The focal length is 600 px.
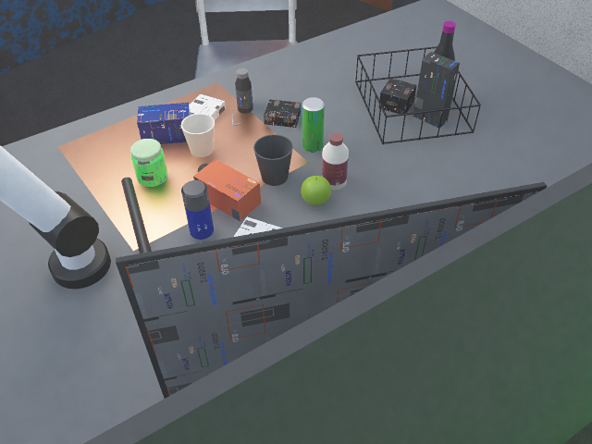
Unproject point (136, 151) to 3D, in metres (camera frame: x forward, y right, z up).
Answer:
(1.379, -0.364, 0.161)

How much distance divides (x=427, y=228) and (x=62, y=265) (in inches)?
30.94

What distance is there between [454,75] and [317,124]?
0.359 m

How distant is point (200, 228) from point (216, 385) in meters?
0.843

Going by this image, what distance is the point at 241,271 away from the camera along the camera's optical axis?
76.1 centimetres

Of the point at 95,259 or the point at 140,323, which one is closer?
the point at 140,323

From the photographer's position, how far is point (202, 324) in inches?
32.38

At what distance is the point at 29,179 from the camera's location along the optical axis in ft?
3.383

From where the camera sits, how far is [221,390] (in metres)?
0.463

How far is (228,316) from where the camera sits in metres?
0.824

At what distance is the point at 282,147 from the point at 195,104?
0.331 meters

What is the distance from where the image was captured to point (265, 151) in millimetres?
1436

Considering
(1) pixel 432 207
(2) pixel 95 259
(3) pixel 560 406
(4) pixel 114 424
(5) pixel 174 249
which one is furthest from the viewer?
(3) pixel 560 406

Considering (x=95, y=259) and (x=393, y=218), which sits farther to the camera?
(x=95, y=259)

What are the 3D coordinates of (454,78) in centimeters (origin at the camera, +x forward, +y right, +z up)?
(148.7, 39.0, 35.4)

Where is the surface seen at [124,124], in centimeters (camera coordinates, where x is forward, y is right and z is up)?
(160.1, -45.4, 25.8)

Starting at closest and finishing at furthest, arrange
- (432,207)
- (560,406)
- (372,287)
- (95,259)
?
(372,287)
(432,207)
(95,259)
(560,406)

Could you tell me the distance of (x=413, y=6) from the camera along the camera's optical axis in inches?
79.62

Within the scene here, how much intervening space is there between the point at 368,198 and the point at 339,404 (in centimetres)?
83.3

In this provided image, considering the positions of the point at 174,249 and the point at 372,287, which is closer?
the point at 372,287

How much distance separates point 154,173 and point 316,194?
38.1 cm

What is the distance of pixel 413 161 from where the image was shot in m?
1.489

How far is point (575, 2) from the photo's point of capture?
1.645m
